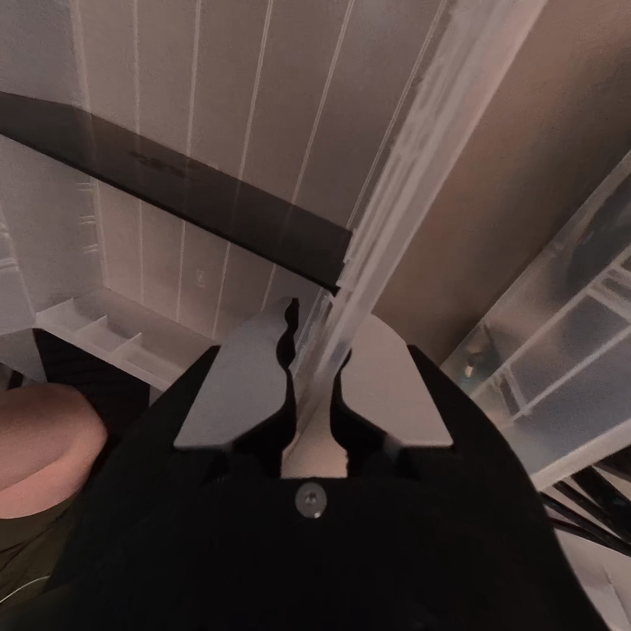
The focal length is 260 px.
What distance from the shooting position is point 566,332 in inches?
3.50

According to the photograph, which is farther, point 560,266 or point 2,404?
point 2,404

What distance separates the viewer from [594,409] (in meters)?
0.065

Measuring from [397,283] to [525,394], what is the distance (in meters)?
0.086

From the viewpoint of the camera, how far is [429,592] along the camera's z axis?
1.56 inches

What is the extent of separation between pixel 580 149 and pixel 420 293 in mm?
88

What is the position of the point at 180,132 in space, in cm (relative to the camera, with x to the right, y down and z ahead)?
(-7.8, -10.6, 15.3)

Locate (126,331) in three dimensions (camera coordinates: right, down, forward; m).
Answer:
(-0.149, 0.013, 0.208)

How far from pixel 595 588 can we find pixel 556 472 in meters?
0.243

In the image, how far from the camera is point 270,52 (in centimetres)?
12.4

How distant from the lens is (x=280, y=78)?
12.8 centimetres

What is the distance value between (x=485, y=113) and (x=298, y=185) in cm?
9.1

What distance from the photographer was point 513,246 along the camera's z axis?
0.439 feet

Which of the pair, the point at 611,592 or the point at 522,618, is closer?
the point at 522,618

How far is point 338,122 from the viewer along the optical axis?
130 mm

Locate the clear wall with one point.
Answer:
(385, 222)

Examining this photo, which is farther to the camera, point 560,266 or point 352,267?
point 560,266

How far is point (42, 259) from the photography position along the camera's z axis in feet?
0.600
